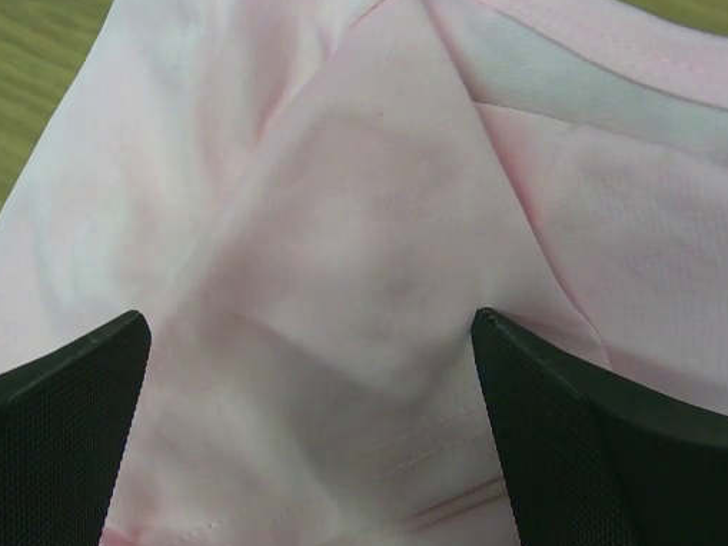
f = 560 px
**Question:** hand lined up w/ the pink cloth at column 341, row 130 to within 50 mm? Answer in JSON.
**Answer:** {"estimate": true}

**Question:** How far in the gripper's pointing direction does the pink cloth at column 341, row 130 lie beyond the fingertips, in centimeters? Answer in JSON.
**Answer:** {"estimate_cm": 5}

